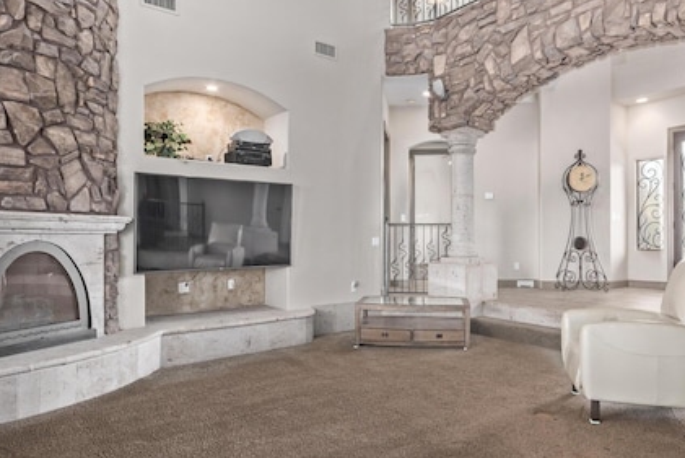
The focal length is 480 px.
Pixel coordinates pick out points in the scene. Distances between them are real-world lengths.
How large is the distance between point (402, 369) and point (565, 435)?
1.69 meters

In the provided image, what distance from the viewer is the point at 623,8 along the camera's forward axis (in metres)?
4.05

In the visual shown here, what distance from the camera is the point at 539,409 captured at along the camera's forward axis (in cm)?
298

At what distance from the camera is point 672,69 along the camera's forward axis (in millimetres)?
6333

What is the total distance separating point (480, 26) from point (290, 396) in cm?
445

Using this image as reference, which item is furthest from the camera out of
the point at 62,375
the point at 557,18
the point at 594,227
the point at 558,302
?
the point at 594,227

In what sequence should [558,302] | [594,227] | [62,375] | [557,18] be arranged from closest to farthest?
[62,375] < [557,18] < [558,302] < [594,227]

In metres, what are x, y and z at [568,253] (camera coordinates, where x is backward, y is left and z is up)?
(-7.07, -3.46, -0.37)

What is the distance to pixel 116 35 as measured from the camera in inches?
178

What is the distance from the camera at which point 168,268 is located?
4.70 m

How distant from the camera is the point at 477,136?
6.05 meters

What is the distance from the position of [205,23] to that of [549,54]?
3.40m

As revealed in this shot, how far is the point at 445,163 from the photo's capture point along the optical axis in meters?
8.26

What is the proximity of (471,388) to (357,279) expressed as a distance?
8.83 feet

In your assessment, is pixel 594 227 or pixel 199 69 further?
pixel 594 227

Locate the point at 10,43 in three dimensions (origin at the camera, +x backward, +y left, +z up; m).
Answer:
(-3.68, 2.29, 1.28)

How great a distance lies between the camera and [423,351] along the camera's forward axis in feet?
15.4

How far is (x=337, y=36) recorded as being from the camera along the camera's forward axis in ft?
19.5

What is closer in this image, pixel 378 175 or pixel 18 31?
pixel 18 31

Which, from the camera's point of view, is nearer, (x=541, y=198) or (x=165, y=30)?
(x=165, y=30)

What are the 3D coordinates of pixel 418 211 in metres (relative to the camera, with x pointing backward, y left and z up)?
(-8.31, -1.35, 0.30)

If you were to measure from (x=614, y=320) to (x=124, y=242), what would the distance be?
406 centimetres

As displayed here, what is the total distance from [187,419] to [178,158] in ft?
8.57
